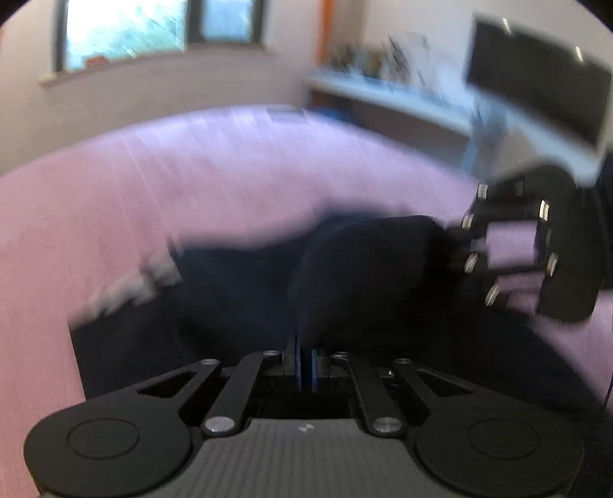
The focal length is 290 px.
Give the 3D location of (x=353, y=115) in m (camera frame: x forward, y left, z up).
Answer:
(2.178, -0.398, 1.348)

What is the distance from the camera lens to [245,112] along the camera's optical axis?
3.583 feet

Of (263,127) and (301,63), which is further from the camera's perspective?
(301,63)

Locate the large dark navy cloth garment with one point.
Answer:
[238,290]

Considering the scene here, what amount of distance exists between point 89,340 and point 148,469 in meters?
0.219

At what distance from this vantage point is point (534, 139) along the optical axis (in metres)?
1.213

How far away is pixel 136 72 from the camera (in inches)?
46.99

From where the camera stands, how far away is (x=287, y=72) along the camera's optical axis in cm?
179.9

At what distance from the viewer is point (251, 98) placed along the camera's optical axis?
69.33 inches

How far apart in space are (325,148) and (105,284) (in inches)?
24.82

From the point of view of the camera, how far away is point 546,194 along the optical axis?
0.479 feet

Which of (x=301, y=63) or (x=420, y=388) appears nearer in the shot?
(x=420, y=388)

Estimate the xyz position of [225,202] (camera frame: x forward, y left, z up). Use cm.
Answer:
(43.6, 13.0, 11.1)

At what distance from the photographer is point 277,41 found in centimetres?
162.3

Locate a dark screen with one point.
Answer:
(536, 84)

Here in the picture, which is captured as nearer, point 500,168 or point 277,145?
point 277,145

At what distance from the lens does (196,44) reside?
1.382 m

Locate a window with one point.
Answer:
(122, 30)

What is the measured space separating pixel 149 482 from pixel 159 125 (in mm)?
1172

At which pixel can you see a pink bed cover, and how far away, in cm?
(215, 179), 50.5 cm

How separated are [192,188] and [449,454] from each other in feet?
1.717
